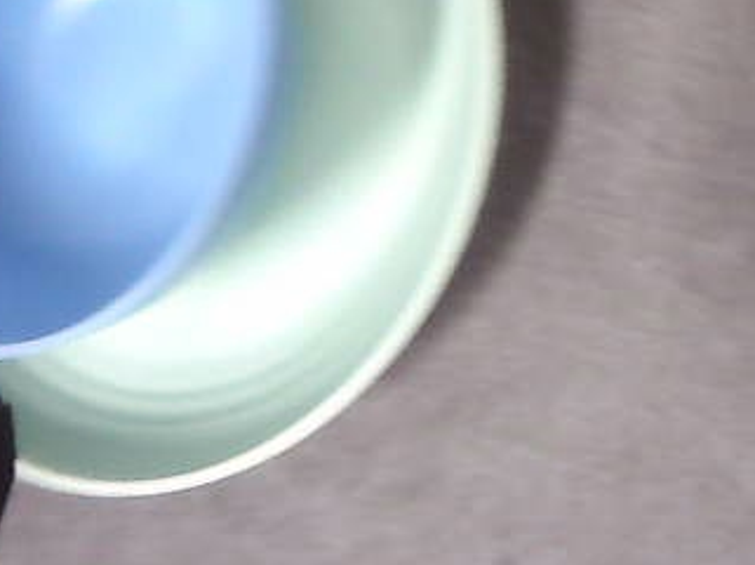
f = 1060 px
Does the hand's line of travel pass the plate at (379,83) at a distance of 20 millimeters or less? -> Yes
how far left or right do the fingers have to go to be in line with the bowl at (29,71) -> Probably 108 millimeters left.
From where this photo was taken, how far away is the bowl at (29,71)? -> About 310 millimeters.
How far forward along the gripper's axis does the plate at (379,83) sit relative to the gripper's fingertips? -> 167 millimeters forward.
